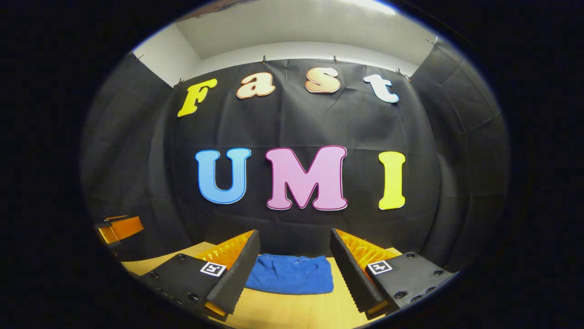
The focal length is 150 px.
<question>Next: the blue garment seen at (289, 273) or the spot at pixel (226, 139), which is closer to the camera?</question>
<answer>blue garment seen at (289, 273)</answer>
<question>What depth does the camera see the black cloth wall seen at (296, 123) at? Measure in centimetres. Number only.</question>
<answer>64.6</answer>
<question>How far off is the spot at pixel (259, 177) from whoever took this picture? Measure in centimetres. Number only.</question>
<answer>64.0</answer>
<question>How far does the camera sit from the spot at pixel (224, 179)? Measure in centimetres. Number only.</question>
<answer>65.0</answer>
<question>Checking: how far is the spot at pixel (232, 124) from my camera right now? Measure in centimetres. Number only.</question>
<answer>67.6</answer>
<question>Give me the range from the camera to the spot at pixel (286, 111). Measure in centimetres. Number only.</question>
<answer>65.9</answer>
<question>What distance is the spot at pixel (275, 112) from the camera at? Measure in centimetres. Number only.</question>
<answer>66.3</answer>
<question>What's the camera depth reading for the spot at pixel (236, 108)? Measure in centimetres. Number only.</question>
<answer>68.6</answer>
